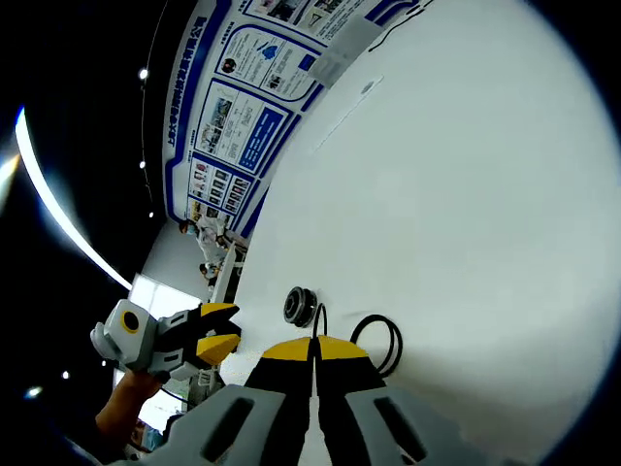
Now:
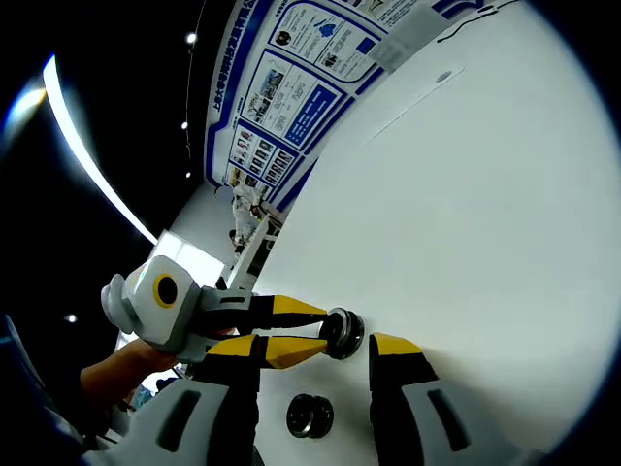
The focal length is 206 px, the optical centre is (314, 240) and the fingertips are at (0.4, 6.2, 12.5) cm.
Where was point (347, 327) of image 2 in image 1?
[302, 299]
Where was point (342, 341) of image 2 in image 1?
[300, 310]
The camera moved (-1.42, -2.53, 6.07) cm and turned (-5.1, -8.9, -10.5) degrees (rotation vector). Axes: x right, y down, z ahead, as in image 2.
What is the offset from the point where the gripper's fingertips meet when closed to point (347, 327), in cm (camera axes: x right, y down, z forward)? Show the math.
Same point in image 1: (302, 299)
Lens distortion: too large to triangulate
Depth by eye ≈ 14.4 cm
Right of the camera ≈ 2.5 cm
Down from the camera ≈ 6.6 cm
From the fingertips = (right, down, depth) - fingertips = (2.5, 6.6, 14.4) - (0.4, 6.2, 12.5) = (2.1, 0.4, 1.9) cm
Between the fingers? no
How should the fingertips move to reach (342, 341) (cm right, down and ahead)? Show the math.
Same point in image 1: (300, 310)
Lens distortion: too large to triangulate
Depth by eye ≈ 14.1 cm
Right of the camera ≈ 2.1 cm
Down from the camera ≈ 7.6 cm
From the fingertips = (right, down, depth) - fingertips = (2.1, 7.6, 14.1) - (0.4, 6.2, 12.5) = (1.7, 1.4, 1.6) cm
Between the fingers? no
